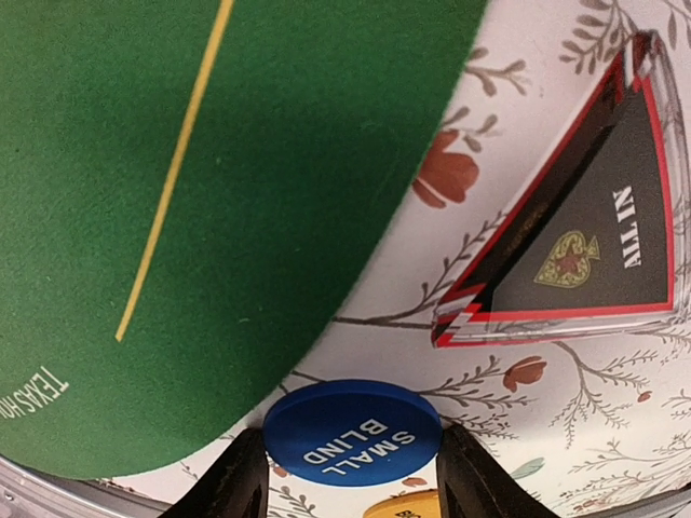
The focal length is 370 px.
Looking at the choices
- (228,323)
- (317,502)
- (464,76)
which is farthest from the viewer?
(317,502)

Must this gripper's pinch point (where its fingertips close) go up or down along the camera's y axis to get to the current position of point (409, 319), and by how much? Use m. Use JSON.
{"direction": "up", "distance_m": 0.040}

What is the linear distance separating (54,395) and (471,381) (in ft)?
0.408

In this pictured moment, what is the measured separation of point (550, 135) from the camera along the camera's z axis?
0.176ft

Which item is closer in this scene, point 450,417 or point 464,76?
point 464,76

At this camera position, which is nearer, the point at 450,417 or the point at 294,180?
the point at 294,180

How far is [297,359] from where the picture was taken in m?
0.074

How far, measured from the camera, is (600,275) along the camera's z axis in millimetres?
62

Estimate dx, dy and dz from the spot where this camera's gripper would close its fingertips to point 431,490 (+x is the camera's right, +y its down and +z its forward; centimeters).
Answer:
(2.8, 3.0, 1.6)

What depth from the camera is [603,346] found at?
7.8cm

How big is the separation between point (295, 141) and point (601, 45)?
55mm

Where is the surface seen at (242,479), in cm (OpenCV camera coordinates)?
(-2.5, 5.3, 7.4)

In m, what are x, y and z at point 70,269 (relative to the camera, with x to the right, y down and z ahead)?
(-0.060, 0.003, 0.064)

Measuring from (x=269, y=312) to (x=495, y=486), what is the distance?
0.058 metres

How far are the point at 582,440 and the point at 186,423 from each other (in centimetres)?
12.9

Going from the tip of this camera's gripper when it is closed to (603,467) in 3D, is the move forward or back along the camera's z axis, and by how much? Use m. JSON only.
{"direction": "forward", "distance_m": 0.021}

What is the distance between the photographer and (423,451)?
90 mm

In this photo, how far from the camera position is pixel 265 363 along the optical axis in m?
0.075

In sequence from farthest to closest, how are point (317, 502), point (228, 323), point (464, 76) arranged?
point (317, 502)
point (228, 323)
point (464, 76)

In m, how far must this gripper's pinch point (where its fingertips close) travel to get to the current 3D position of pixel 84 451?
0.105

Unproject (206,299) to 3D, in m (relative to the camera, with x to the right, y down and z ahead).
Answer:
(-0.027, 0.008, 0.067)

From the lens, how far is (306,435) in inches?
3.41

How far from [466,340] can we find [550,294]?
0.019 metres

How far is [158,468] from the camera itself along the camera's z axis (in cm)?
10.3

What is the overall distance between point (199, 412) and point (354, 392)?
4.2 centimetres

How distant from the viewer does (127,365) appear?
77 mm

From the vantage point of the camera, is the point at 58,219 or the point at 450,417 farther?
the point at 450,417
